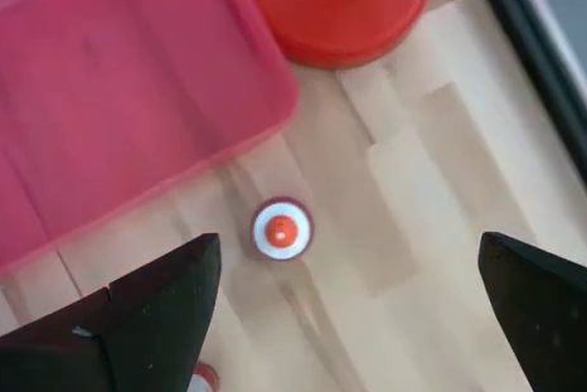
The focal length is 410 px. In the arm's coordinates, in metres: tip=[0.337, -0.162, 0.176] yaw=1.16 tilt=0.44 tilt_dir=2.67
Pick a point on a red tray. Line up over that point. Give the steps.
Red tray: pixel (59, 112)
Spot straight below the gripper: (328, 234)
Gap right in the image ≈ -0.187 m
Gap up in the image ≈ 0.084 m
Image right, in the arm's axes = (cos(yaw), sin(yaw)) = (cos(1.16), sin(1.16)) = (0.399, 0.917)
Image up, in the arm's axes = (-sin(yaw), cos(yaw)) = (-0.917, 0.399)
Move = gap right × image right + gap up × image up = -0.187 × (0.399, 0.917) + 0.084 × (-0.917, 0.399) = (-0.152, -0.138) m
New position = tip + move = (0.337, -0.162) + (-0.152, -0.138) = (0.185, -0.300) m
Distance to move = √((-0.152)² + (-0.138)²) = 0.205 m
Lined up before moving (within 0.02 m)? 0.205 ≥ 0.02, so no
